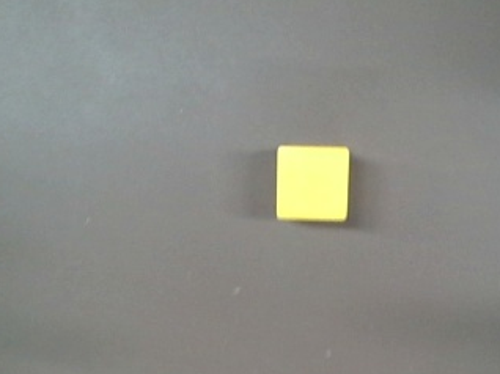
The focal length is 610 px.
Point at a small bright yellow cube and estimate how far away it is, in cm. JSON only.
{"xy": [312, 172], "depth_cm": 42.0}
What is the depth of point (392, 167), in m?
0.458
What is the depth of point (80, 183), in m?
0.473
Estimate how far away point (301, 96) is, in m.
0.453
